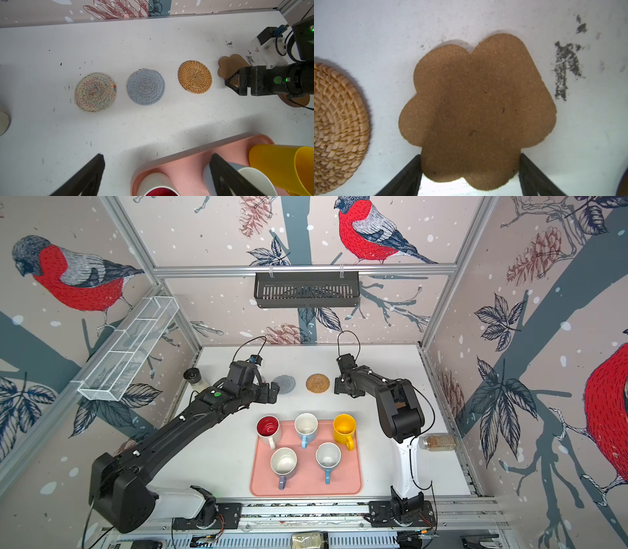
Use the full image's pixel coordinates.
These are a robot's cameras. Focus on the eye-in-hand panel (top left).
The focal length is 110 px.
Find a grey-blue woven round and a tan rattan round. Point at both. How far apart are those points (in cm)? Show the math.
Grey-blue woven round: at (145, 86), depth: about 31.2 cm
Tan rattan round: at (195, 77), depth: about 34.2 cm
Offset across the image: about 15.3 cm
Depth offset = 34.2 - 31.2 = 3.0 cm
Straight-line distance = sqrt(offset across the image^2 + depth offset^2) = sqrt(15.3^2 + 3.0^2) = 15.6 cm
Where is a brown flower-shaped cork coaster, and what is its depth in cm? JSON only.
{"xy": [227, 67], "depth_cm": 36.4}
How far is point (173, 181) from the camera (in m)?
0.250
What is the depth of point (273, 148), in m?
0.244
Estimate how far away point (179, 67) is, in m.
0.351
